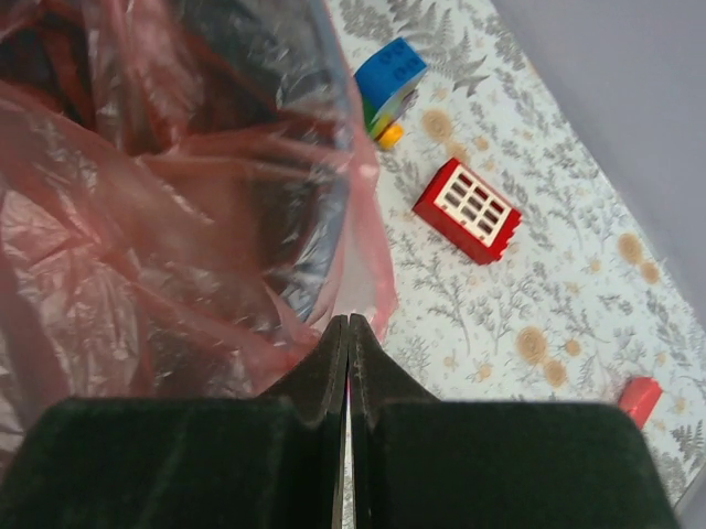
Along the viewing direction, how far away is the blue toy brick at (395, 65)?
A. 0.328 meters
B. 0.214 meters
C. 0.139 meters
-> A
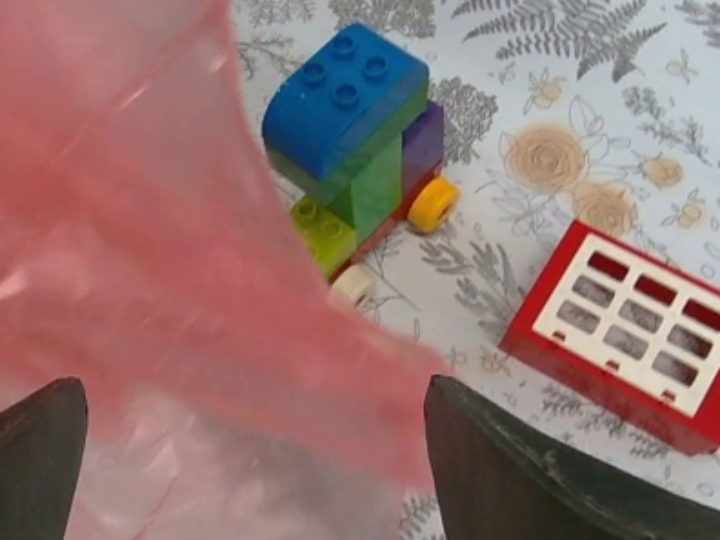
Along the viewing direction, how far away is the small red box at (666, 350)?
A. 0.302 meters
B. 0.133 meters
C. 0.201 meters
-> A
